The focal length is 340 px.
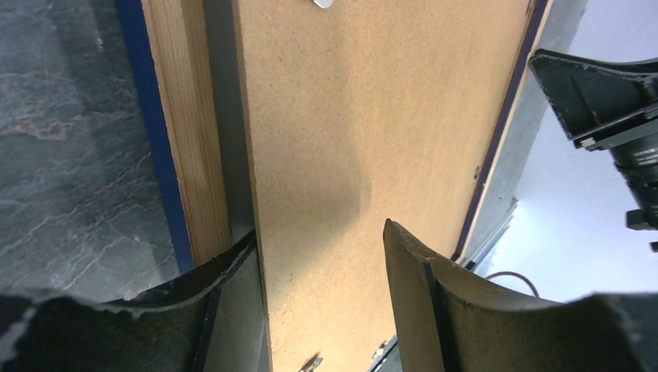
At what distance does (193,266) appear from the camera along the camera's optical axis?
12.0cm

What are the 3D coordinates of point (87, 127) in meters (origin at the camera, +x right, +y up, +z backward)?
(-0.070, 0.017, -0.094)

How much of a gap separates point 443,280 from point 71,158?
10.7 centimetres

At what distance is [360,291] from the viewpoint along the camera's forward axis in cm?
21.5

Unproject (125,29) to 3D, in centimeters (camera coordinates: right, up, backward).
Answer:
(-5.6, 4.2, -8.9)

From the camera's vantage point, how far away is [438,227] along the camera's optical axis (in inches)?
12.27

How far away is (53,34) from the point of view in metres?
0.08

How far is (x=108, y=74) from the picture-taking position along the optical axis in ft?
0.30

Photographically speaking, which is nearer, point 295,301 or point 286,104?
point 286,104

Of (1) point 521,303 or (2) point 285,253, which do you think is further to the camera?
(2) point 285,253

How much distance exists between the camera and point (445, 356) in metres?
0.07

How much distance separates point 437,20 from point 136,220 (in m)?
0.16

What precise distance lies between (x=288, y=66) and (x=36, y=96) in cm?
6.4

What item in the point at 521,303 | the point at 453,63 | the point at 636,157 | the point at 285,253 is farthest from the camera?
the point at 636,157

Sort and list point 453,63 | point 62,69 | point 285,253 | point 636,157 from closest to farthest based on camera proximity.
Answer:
point 62,69
point 285,253
point 453,63
point 636,157

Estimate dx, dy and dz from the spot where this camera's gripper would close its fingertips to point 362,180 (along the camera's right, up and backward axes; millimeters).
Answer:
(16, 22, -14)

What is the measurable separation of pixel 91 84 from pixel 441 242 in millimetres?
326

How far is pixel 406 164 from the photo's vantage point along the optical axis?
0.20 metres

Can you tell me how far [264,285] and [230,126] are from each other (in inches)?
2.31

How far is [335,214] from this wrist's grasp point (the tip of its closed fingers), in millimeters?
8

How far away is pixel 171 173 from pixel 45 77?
0.04m

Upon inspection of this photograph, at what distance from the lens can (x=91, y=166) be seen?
9.9 cm

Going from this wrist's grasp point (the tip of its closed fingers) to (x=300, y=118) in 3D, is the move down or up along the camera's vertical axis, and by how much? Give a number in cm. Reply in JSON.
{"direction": "up", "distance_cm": 4.1}

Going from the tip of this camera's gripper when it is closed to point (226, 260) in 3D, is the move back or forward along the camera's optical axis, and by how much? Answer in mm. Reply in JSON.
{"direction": "back", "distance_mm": 51}

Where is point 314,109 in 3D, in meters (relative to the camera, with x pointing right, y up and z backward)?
(-0.007, 0.027, -0.116)

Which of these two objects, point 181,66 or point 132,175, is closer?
point 181,66

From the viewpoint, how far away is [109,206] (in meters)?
0.11
